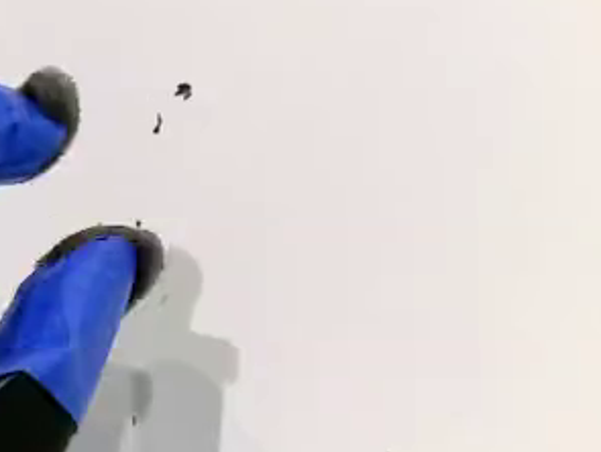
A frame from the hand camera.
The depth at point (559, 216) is 14.8 centimeters.
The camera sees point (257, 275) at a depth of 16.0 centimeters.
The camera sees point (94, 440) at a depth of 16.3 centimeters.
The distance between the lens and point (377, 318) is 15.2 centimeters.
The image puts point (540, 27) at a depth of 15.5 centimeters.
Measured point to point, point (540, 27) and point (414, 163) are 3.0 centimeters apart.
